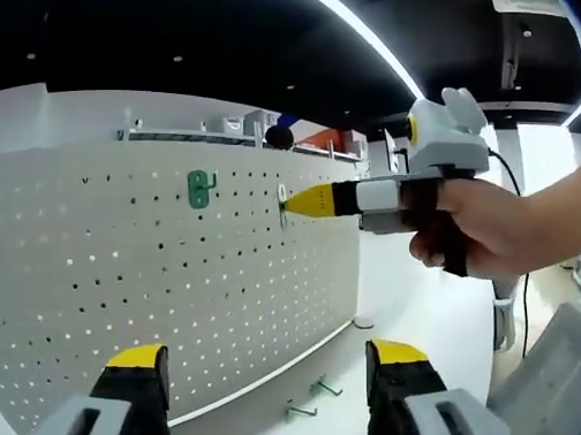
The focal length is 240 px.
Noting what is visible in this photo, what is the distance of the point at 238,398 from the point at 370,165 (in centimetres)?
544.9

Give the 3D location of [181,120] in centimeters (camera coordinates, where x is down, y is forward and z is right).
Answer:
(-120.0, 256.9, -127.8)

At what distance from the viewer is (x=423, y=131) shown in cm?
16.3

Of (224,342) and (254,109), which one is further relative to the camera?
(254,109)

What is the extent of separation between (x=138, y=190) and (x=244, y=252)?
0.517ft

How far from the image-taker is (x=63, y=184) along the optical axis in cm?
15.5

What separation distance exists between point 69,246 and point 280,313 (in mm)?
312

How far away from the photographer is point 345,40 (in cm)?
228.2

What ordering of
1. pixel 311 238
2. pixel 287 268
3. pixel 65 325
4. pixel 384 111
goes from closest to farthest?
pixel 65 325 < pixel 287 268 < pixel 311 238 < pixel 384 111

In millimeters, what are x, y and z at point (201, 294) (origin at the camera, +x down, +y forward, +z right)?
(92, 269, -106)

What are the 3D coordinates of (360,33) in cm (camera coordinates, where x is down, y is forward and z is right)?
(-175.4, 177.3, 71.5)

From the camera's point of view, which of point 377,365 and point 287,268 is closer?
point 377,365

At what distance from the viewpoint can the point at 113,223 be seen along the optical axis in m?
0.20

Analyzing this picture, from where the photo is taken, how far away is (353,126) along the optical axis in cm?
481.1

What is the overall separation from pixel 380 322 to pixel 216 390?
1.332 feet

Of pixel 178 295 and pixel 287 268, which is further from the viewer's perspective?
pixel 287 268

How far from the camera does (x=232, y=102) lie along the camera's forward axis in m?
3.08

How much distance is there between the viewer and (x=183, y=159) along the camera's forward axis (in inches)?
9.94

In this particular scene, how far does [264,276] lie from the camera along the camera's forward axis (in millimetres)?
341

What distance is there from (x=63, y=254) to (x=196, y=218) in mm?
157

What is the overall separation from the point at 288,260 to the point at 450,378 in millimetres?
357

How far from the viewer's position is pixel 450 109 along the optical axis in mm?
149

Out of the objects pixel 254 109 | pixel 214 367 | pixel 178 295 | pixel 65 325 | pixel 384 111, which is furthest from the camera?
pixel 384 111
